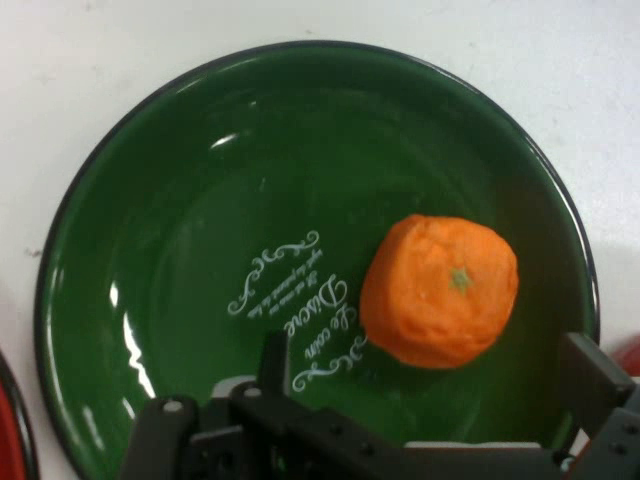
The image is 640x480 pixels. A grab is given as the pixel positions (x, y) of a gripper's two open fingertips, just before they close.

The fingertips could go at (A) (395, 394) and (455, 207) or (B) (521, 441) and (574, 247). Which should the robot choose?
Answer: A

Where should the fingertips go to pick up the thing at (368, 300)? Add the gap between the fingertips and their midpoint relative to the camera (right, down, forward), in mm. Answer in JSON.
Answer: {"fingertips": [[358, 225], [500, 368]], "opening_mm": 81, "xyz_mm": [44, 23, 249]}

